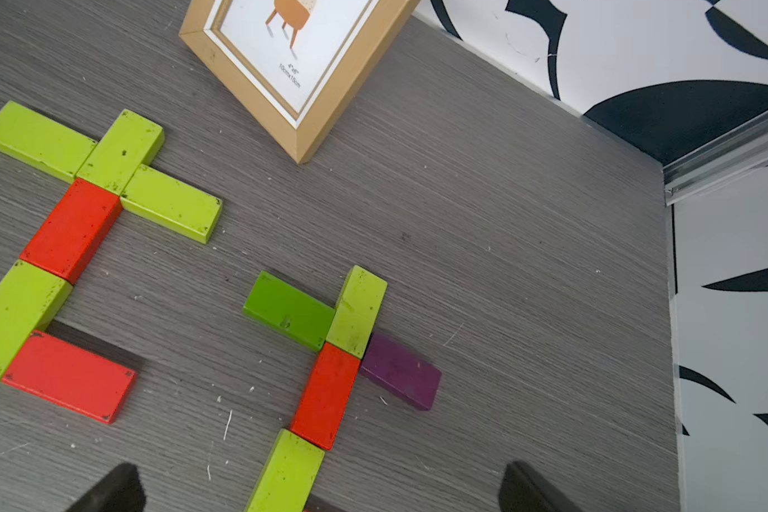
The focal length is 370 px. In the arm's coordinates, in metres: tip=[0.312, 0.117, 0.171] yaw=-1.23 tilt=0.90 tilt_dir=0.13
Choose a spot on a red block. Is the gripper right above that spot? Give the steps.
Red block: pixel (53, 369)
Where the gripper would land: (269, 457)
Gap right in the image ≈ -0.123 m
Gap up in the image ≈ 0.042 m
Image right, in the arm's axes = (cos(yaw), sin(yaw)) = (cos(-1.23), sin(-1.23)) = (0.334, -0.942)
Image up, in the arm's axes = (-sin(yaw), cos(yaw)) = (0.942, 0.334)
Move = gap right × image right + gap up × image up = -0.123 × (0.334, -0.942) + 0.042 × (0.942, 0.334) = (-0.002, 0.130) m
Goal = tip + move = (0.312, 0.117) + (-0.002, 0.130) = (0.310, 0.247) m
Distance to move = √((-0.002)² + 0.130²) = 0.130 m
Lined up (within 0.02 m)? 0.130 ≥ 0.02, so no
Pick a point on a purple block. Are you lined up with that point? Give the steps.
Purple block: pixel (394, 367)
Where the gripper would land: (269, 457)
Gap right in the image ≈ 0.085 m
Gap up in the image ≈ 0.054 m
Image right, in the arm's axes = (cos(yaw), sin(yaw)) = (cos(-1.23), sin(-1.23)) = (0.334, -0.942)
Image up, in the arm's axes = (-sin(yaw), cos(yaw)) = (0.942, 0.334)
Move = gap right × image right + gap up × image up = 0.085 × (0.334, -0.942) + 0.054 × (0.942, 0.334) = (0.079, -0.062) m
Goal = tip + move = (0.312, 0.117) + (0.079, -0.062) = (0.391, 0.055) m
Distance to move = √(0.079² + (-0.062)²) = 0.100 m
Lined up (within 0.02 m)? 0.100 ≥ 0.02, so no
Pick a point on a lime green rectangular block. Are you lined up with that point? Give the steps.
Lime green rectangular block: pixel (19, 132)
Where the gripper would land: (269, 457)
Gap right in the image ≈ -0.177 m
Gap up in the image ≈ 0.180 m
Image right, in the arm's axes = (cos(yaw), sin(yaw)) = (cos(-1.23), sin(-1.23)) = (0.334, -0.942)
Image up, in the arm's axes = (-sin(yaw), cos(yaw)) = (0.942, 0.334)
Move = gap right × image right + gap up × image up = -0.177 × (0.334, -0.942) + 0.180 × (0.942, 0.334) = (0.110, 0.227) m
Goal = tip + move = (0.312, 0.117) + (0.110, 0.227) = (0.422, 0.344) m
Distance to move = √(0.110² + 0.227²) = 0.252 m
Lined up (within 0.02 m)? 0.252 ≥ 0.02, so no
